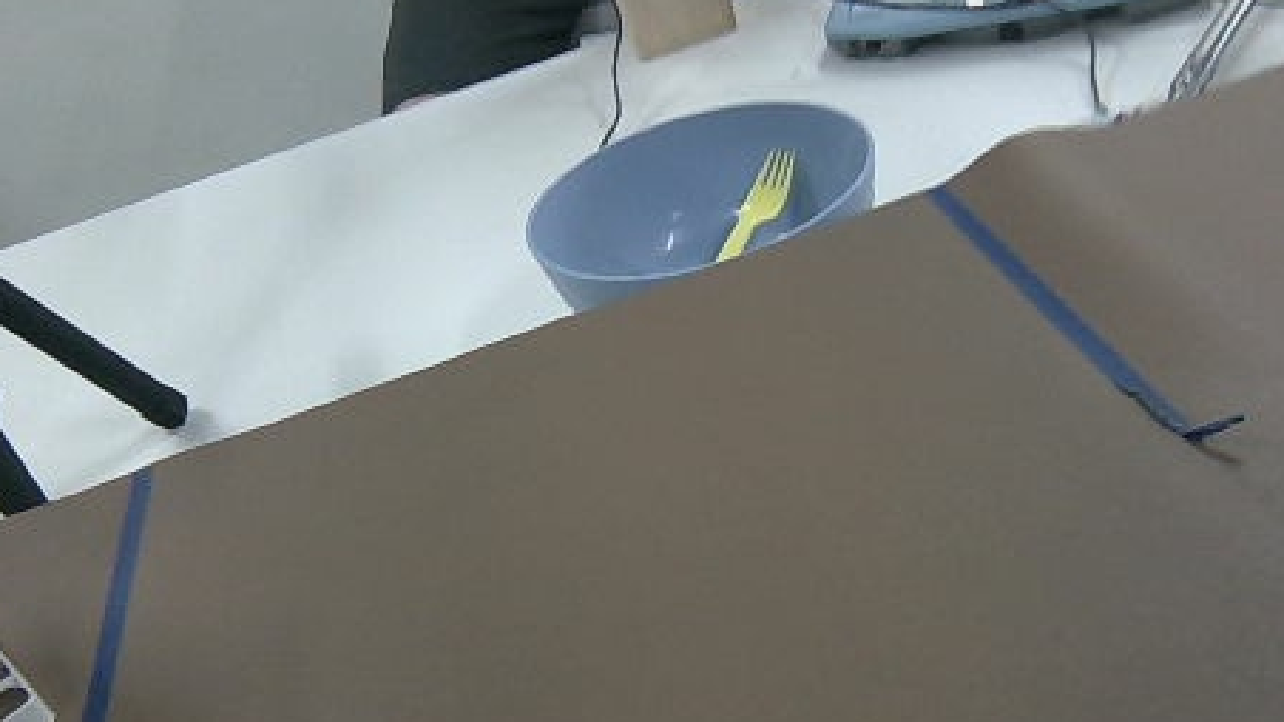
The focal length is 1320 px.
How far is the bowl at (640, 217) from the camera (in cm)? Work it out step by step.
Actual span: about 19.2 cm
Opposite edges: (531, 250), (865, 131)
Span in pixels = sqrt((865 - 531)^2 + (250 - 131)^2) = 355 px
Distance = focal length * actual span / span in pixels = 1320 * 19.2 / 355 = 71.4 cm
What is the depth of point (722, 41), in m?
1.142
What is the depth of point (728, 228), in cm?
77.4
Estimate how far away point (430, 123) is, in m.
1.172
